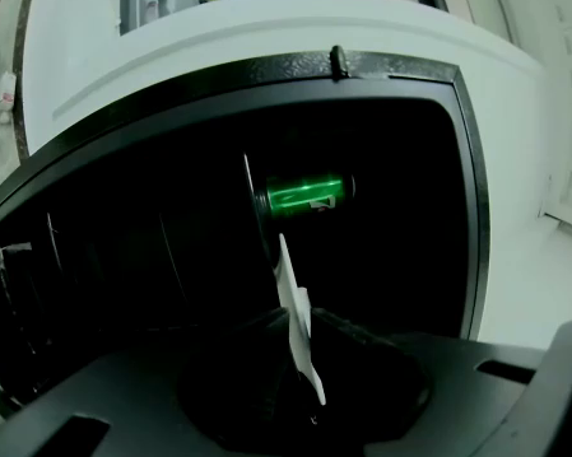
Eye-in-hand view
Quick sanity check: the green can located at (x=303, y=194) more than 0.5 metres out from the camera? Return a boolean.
False

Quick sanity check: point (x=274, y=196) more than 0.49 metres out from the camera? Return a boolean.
False

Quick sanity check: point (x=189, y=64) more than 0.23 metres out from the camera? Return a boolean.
True

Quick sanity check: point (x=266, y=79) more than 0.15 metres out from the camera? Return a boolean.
False

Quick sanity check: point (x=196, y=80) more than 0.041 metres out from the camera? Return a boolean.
True

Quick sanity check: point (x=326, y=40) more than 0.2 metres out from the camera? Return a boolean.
True

